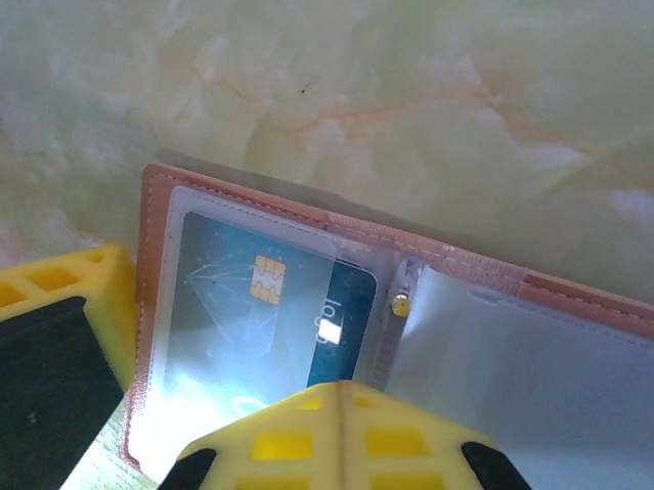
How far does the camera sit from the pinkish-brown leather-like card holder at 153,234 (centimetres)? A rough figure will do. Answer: 11 cm from the camera.
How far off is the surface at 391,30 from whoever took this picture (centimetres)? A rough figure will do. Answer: 9 cm.
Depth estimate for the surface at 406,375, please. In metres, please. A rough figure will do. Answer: Close to 0.09 m.
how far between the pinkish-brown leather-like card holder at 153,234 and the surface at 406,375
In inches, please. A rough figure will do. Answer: Approximately 3 in.
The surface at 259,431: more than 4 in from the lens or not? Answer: No.
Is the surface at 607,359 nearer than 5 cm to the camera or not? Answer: No.
